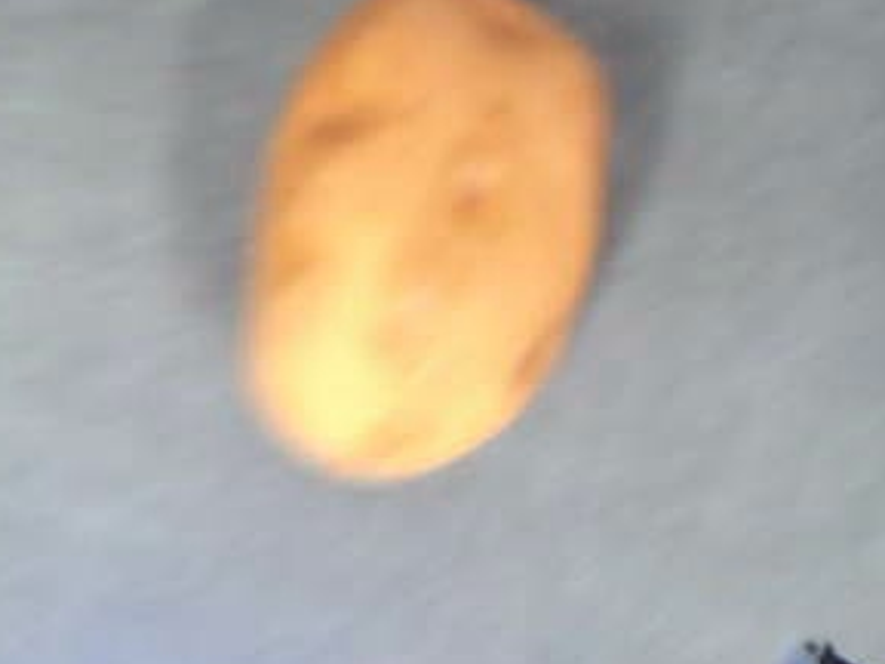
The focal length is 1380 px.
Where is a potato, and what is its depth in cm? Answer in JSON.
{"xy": [425, 219], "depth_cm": 25.2}
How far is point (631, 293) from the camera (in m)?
0.297
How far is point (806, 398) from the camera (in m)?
0.295
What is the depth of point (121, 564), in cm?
31.5
